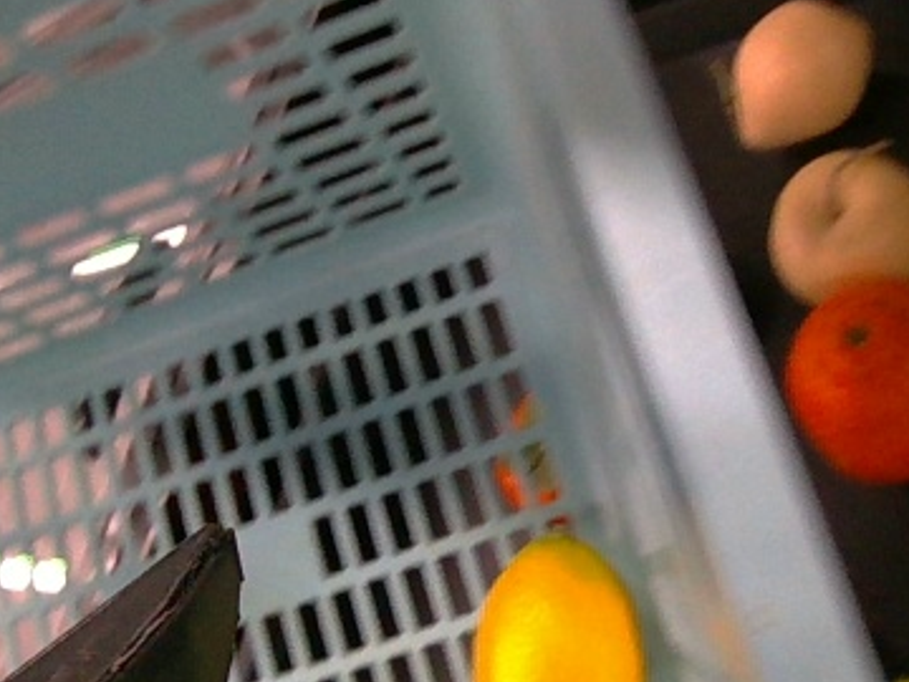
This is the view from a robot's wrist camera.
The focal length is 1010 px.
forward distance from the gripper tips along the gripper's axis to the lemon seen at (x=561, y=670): 144 mm
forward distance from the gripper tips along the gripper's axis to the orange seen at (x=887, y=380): 313 mm
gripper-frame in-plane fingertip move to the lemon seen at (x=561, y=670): 8 mm left, 177 mm down
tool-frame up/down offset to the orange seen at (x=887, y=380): 176 mm down
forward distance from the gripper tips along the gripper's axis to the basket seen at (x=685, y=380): 66 mm
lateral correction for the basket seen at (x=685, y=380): right
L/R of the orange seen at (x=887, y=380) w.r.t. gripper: right
